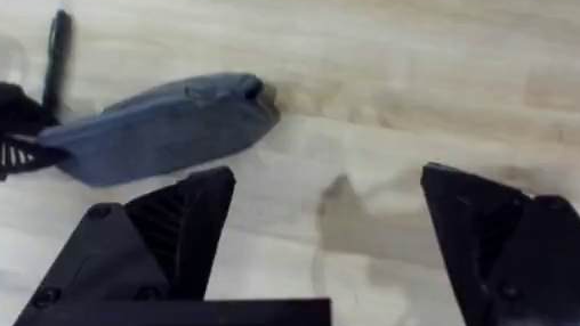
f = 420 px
So is the pen at (58,43) further from the camera than 89 cm, would you say?

No.

what depth is point (356,226) at
Answer in cm. Roughly is fine.

44

Is it the case that point (233,48) lies farther from the camera than point (561,124)?

Yes.

If I drew a straight line from the bag at (166,123) to point (144,63), how long would it be? Answer in cm. Roughly is fine.

13

Please tell me the depth of the bag at (166,123) as seen from the camera. Answer in cm. Roughly is fine.

41

Find the depth of point (236,220). Answer in cm. Roughly is fine.

47

Q: distance between point (354,154) and the pen at (58,43)? Answer in cm. Roughly is fine.

38

